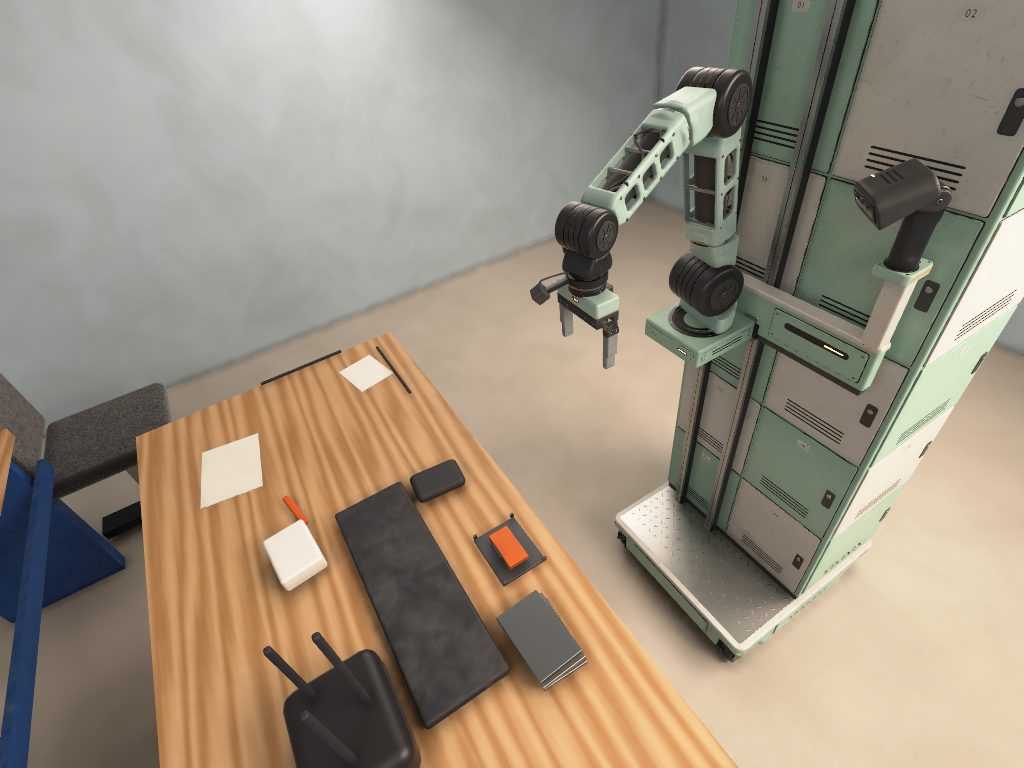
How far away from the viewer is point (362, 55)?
2676 mm

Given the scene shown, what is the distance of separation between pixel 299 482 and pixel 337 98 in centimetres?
218.4

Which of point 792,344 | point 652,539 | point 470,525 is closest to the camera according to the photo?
point 792,344

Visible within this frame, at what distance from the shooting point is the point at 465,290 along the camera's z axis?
3.51 metres

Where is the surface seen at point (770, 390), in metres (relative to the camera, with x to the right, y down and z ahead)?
(0.657, 0.017, 1.346)

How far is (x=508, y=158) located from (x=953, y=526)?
2953 mm

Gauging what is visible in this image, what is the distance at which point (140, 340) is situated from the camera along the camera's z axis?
2.84 m

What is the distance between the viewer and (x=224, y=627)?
114.1 centimetres

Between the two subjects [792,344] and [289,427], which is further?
[289,427]

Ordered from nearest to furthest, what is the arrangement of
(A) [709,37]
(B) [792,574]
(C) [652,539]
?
(B) [792,574] < (C) [652,539] < (A) [709,37]

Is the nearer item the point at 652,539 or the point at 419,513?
the point at 419,513

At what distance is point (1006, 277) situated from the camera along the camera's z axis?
38.48 inches

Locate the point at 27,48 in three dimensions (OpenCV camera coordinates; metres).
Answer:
(-1.892, -1.310, 2.068)

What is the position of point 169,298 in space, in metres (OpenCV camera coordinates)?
(-1.811, -0.452, 2.802)

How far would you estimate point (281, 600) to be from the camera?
117.4 cm

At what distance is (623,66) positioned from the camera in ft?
11.45

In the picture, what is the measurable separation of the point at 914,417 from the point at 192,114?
299.1cm

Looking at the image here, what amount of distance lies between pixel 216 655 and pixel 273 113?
2486mm

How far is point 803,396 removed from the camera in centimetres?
126.4

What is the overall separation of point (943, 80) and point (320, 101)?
267.5 centimetres

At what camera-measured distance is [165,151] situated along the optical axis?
2.46m

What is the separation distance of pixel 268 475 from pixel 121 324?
1.96 m
